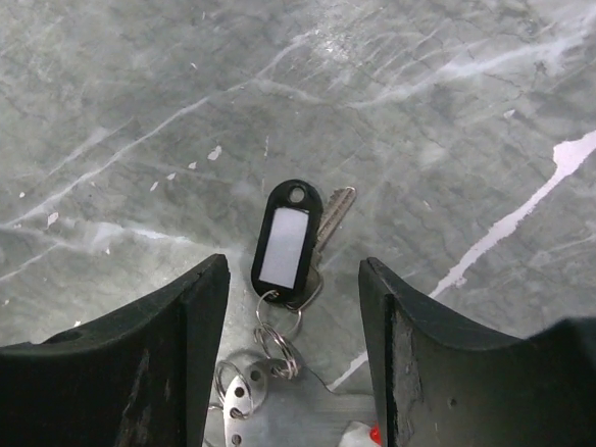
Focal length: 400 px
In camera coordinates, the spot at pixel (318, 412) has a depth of 0.156 m.
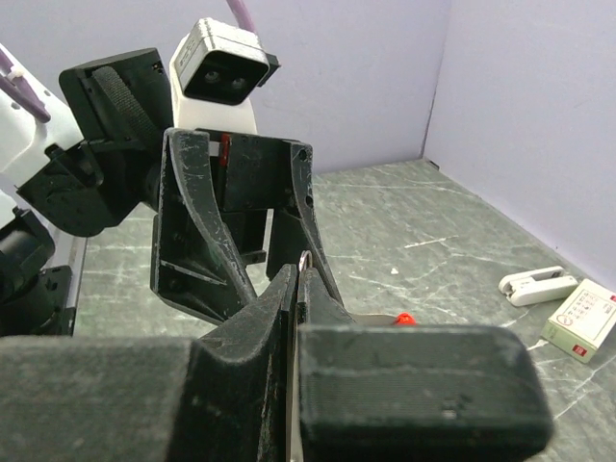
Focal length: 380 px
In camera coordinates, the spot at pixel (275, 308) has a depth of 0.098 m.
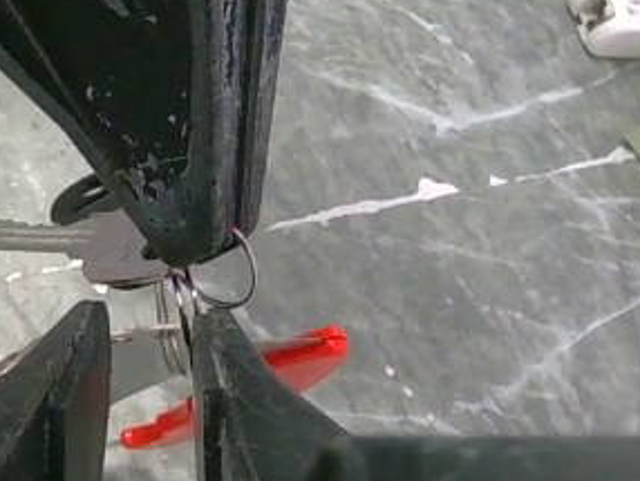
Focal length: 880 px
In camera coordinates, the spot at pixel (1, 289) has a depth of 0.301 m.
